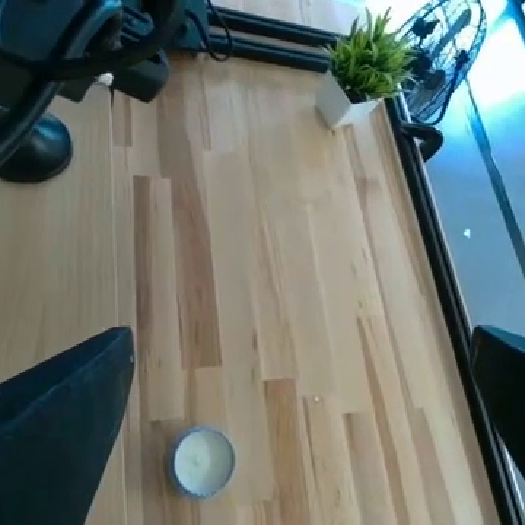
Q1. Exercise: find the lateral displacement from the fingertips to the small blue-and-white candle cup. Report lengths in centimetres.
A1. left: 7.2

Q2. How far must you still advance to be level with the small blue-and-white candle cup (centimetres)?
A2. 25.1

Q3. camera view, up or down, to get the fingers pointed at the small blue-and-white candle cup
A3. down

